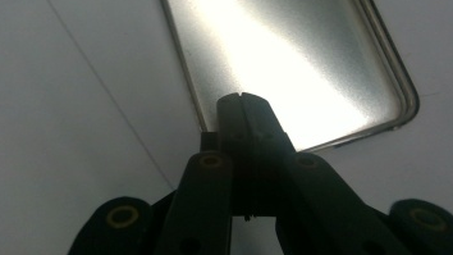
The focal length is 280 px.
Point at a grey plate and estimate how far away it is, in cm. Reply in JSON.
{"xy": [282, 37], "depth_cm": 11.6}
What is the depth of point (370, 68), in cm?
10.9
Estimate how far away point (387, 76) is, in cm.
10.8
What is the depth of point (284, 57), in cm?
11.4
